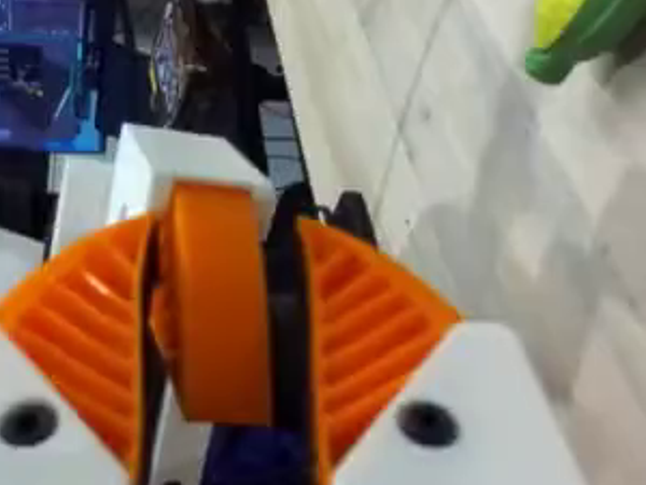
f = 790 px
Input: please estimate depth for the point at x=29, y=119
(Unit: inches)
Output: Approximately 74.0 in
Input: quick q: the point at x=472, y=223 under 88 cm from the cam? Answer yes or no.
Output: Yes
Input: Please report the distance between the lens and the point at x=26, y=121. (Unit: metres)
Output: Approximately 1.884 m
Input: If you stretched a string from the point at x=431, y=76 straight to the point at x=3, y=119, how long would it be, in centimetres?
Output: Approximately 170.8 cm
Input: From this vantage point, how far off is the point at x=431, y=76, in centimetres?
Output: Approximately 40.4 cm
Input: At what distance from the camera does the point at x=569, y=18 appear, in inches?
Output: Approximately 10.1 in
